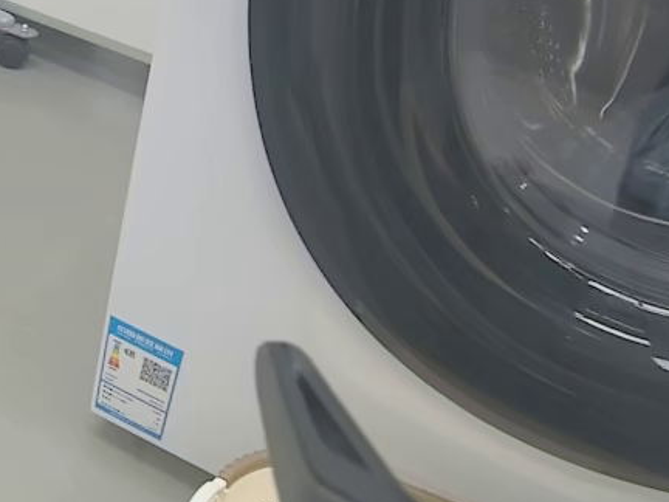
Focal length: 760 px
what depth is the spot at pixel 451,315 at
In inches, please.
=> 17.1 inches.
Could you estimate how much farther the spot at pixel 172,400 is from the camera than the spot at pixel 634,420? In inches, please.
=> 3.7 inches.
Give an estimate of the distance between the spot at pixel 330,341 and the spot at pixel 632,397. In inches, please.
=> 6.0 inches.
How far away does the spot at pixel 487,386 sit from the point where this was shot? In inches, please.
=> 17.9 inches.
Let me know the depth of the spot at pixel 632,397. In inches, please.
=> 17.6 inches.
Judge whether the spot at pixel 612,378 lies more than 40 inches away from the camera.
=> No.
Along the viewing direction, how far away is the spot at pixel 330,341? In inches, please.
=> 18.5 inches.
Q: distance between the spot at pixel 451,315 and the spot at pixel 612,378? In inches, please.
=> 3.3 inches.
